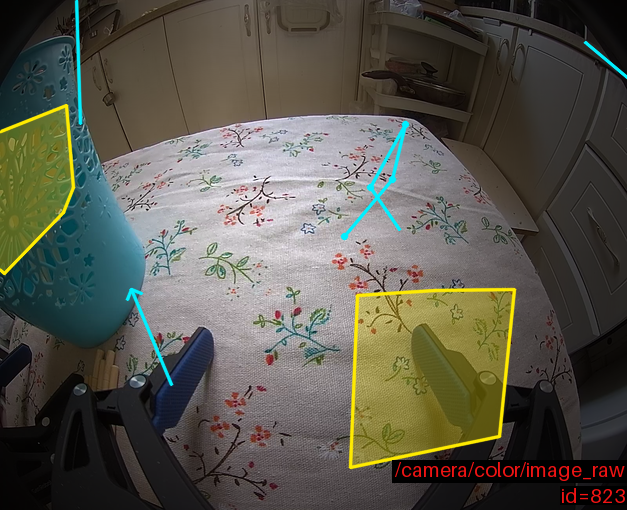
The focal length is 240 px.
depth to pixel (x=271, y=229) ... 15.4cm
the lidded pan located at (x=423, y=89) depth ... 52.3cm
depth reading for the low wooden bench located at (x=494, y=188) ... 46.2cm
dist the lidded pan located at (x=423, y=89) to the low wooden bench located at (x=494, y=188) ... 36.2cm
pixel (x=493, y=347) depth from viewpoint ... 10.4cm
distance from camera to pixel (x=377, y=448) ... 8.2cm
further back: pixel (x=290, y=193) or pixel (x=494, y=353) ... pixel (x=290, y=193)
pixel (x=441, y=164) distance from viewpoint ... 19.6cm
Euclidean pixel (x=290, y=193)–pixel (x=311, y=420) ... 14.7cm
